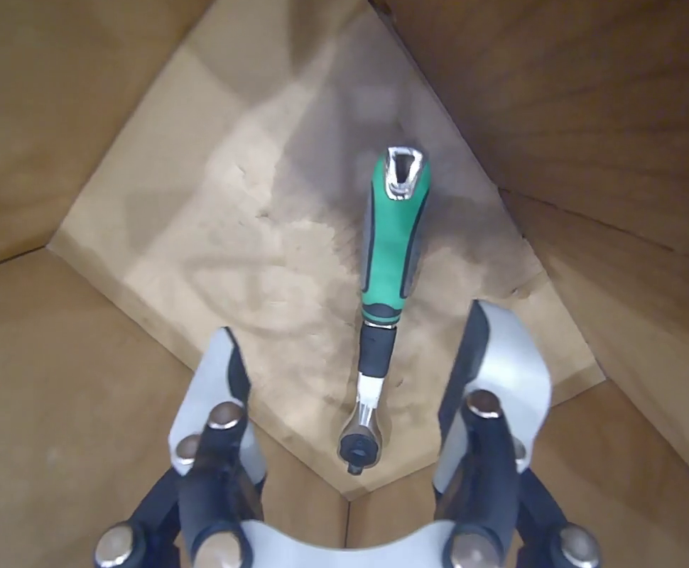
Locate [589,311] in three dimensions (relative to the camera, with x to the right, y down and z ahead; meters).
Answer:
(0.112, 0.014, 0.150)

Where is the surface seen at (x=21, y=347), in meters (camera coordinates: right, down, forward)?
(-0.159, 0.032, 0.165)

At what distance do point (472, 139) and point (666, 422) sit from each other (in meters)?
0.153

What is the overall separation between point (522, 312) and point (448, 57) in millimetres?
142

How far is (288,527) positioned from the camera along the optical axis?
0.700 feet

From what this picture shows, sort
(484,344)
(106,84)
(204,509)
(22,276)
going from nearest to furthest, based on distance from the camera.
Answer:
(204,509), (484,344), (106,84), (22,276)

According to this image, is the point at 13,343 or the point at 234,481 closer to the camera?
the point at 234,481

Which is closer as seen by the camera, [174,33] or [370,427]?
[174,33]

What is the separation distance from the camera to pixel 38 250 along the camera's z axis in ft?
0.667

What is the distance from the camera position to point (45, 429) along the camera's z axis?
0.499 ft

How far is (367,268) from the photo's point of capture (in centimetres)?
17.4

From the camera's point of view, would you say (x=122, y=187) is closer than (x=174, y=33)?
No

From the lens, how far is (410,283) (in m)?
0.174

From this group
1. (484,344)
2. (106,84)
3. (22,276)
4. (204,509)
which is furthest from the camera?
(22,276)

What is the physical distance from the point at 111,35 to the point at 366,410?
0.693 feet

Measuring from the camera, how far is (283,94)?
16.7 cm

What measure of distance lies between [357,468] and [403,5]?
0.803 feet

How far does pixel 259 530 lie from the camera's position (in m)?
0.058

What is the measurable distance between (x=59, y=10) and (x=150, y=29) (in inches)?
1.64

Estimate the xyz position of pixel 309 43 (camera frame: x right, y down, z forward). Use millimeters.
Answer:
(-17, -106, 158)

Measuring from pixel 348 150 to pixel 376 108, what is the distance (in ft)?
0.077

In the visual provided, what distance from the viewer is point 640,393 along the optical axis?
0.151m

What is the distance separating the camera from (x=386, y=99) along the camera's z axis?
0.163 m
